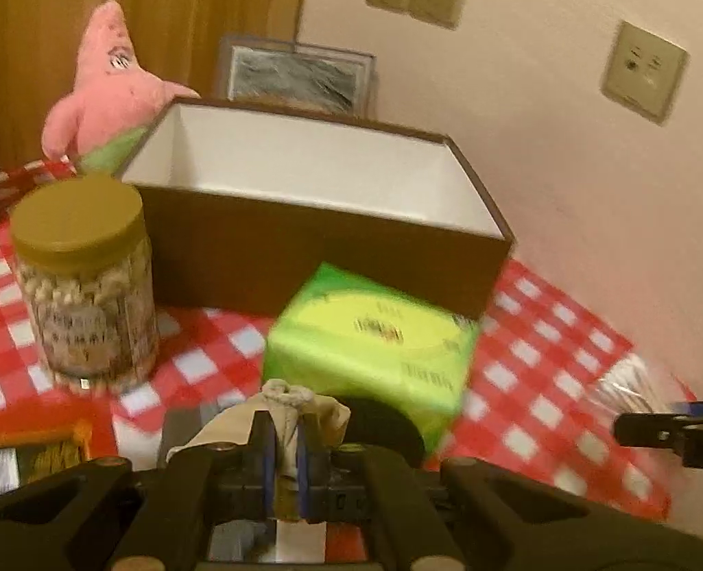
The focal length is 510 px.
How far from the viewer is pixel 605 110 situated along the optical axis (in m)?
0.508

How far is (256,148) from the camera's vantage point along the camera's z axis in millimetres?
604

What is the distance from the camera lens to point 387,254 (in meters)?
0.420

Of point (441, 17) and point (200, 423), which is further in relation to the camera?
point (441, 17)

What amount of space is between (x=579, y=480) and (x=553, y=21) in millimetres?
491

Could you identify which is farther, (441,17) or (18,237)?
(441,17)

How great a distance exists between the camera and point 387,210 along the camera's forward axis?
0.671 m

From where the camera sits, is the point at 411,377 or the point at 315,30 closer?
the point at 411,377

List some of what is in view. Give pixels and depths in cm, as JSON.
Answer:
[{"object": "pink star toy", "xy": [110, 77], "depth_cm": 52.7}, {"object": "beige-lidded jar", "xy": [86, 290], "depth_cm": 28.9}]

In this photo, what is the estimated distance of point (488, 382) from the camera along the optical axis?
44.9cm

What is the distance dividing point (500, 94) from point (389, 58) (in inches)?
7.47

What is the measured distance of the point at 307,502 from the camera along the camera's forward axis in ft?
0.303

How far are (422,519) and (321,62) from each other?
703mm

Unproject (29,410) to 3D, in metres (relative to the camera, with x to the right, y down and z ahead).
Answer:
(-0.156, 0.062, 0.209)

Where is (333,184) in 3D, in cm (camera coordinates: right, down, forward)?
(-2.1, -12.8, 64.3)

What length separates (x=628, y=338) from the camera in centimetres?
55.8

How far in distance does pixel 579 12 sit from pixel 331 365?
1.601 feet

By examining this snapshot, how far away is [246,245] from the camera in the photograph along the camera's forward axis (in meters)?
0.406
